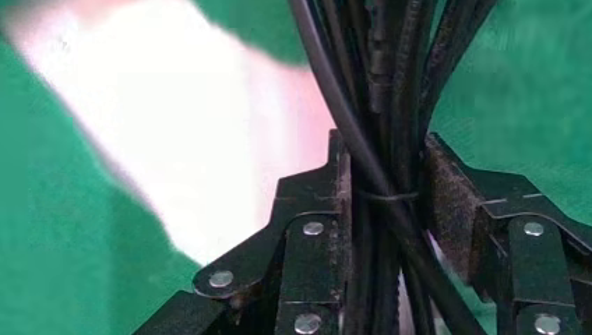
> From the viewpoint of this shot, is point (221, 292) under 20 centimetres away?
yes
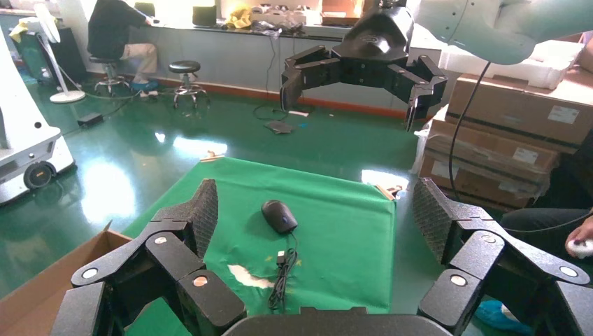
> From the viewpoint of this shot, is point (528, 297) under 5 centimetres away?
no
